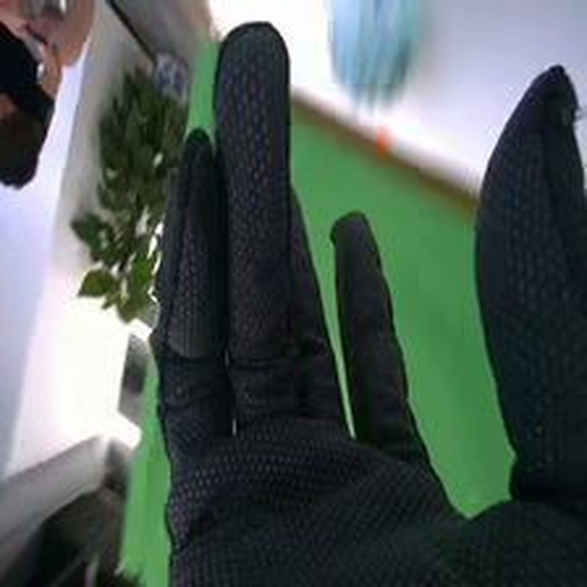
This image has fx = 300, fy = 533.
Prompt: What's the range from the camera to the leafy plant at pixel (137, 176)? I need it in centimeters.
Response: Somewhere near 259.2 centimeters.

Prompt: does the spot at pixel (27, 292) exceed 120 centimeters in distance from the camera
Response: Yep.

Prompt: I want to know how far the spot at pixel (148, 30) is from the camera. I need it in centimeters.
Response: Close to 252.5 centimeters.

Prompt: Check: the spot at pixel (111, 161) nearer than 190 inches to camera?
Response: Yep.

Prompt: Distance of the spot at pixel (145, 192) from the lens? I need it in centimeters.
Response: The camera is 263.3 centimeters from the spot at pixel (145, 192).

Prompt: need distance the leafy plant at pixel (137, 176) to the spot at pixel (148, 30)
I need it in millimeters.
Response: 711 millimeters

